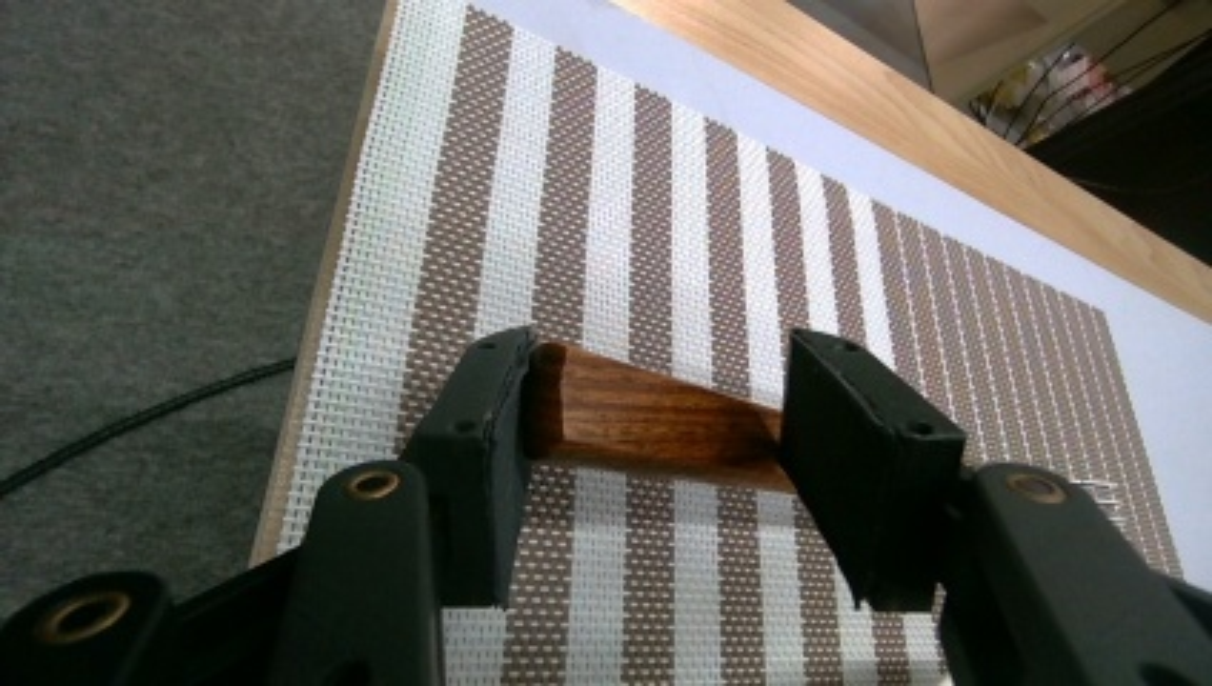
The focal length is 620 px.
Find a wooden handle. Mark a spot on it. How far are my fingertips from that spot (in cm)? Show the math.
Where the fingertips would meet: at (659, 384), depth ≈ 11.4 cm
Wooden handle: at (616, 418), depth ≈ 9.0 cm
Forward = object depth − fingertip depth = 9.0 − 11.4 = -2.4 cm
Right of the fingertips ≈ -0.8 cm
Down from the fingertips ≈ 0.3 cm
Straight-line distance = √(forward² + right² + down²) = √((-2.4)² + (-0.8)² + 0.3²) = 2.5 cm
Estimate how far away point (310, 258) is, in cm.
79.3
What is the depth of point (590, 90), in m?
0.156
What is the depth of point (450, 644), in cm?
9.5
